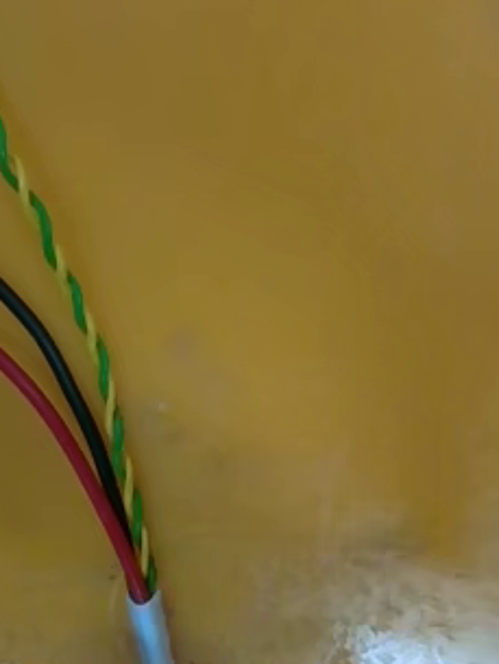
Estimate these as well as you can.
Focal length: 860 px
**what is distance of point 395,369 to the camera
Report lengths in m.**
0.108 metres

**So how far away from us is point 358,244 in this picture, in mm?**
102 millimetres

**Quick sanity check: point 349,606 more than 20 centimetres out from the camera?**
no

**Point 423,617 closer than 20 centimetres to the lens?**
yes

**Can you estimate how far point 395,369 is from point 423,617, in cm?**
3.8 centimetres

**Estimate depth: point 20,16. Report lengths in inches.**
3.7 inches

